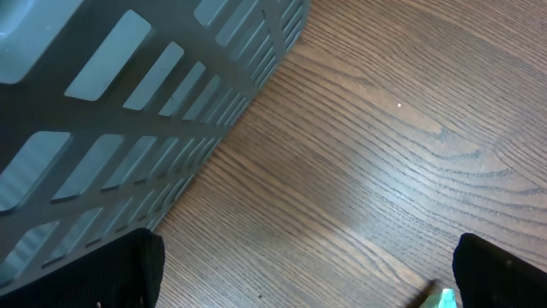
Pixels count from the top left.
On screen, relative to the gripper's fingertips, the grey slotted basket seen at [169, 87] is higher.
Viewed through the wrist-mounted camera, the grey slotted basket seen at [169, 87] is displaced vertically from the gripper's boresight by 3 centimetres up.
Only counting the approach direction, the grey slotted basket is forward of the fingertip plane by 6 centimetres.
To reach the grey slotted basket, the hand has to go left.
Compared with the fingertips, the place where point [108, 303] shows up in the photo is lower.
